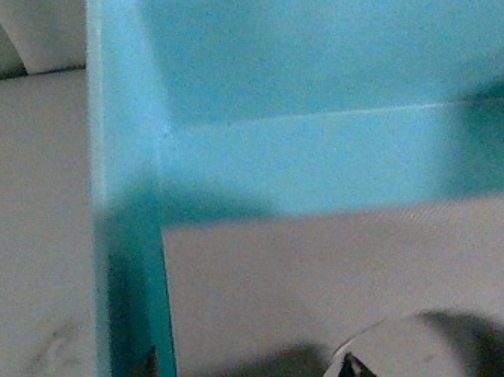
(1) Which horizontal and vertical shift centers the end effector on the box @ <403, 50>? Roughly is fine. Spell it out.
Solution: right: seven centimetres; up: two centimetres
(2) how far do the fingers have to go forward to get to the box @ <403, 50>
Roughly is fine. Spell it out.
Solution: fifteen centimetres
